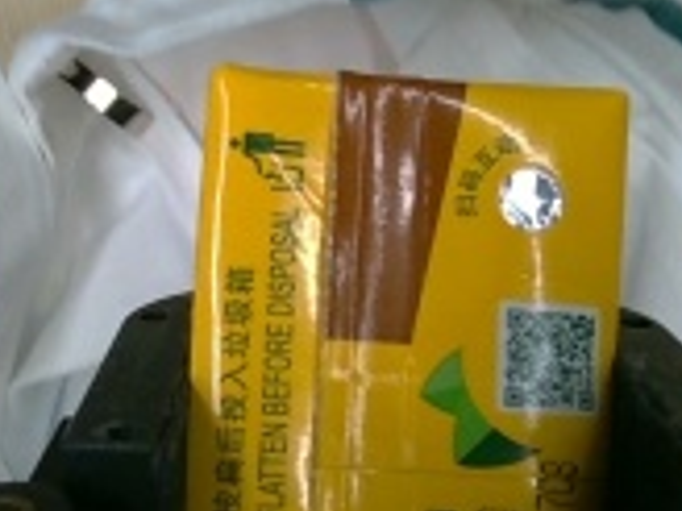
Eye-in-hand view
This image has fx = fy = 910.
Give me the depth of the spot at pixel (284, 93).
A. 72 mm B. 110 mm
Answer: A. 72 mm
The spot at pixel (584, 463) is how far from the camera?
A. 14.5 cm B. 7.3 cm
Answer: B. 7.3 cm
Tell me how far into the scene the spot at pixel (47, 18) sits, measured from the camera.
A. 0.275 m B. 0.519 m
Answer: A. 0.275 m
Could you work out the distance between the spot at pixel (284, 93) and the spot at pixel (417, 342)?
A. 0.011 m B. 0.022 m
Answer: B. 0.022 m
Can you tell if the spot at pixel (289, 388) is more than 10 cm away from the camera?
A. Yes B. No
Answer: B. No
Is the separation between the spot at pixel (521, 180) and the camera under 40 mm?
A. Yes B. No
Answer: B. No
